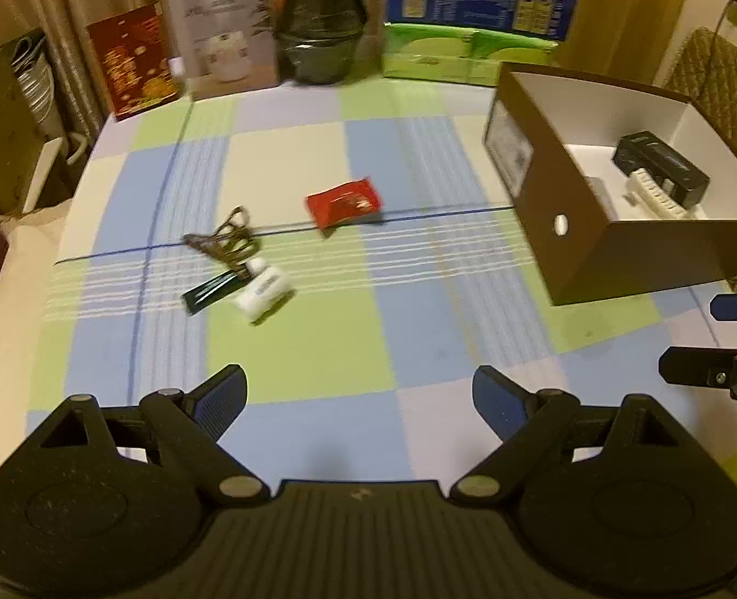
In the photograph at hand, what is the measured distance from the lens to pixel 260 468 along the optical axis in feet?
0.887

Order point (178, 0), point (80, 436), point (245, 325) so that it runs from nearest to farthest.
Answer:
point (80, 436) < point (245, 325) < point (178, 0)

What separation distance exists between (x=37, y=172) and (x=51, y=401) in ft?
3.519

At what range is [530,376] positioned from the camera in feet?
1.035

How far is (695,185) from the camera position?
0.368m

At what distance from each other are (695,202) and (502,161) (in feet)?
0.949

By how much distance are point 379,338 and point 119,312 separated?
0.798 ft

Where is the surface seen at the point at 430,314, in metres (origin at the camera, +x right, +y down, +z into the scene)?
(0.053, 0.013, 0.345)

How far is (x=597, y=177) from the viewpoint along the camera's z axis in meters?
0.440

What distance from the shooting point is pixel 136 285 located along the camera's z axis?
0.347m

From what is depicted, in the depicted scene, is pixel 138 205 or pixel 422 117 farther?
pixel 422 117

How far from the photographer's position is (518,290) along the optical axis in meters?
0.361

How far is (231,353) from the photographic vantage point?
1.044 feet

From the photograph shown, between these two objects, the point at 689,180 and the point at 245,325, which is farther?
the point at 689,180

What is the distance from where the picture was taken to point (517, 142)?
1.227 feet

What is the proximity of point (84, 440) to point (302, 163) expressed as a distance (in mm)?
407

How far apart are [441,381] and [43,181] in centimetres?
124.0

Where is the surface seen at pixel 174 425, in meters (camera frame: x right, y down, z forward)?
(-0.043, 0.029, 0.080)

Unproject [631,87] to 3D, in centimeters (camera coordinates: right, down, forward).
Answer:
(34.7, -27.0, 39.5)

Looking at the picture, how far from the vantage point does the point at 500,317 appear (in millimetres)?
345

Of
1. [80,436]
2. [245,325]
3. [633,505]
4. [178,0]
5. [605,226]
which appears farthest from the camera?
[178,0]

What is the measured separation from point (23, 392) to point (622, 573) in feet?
2.712
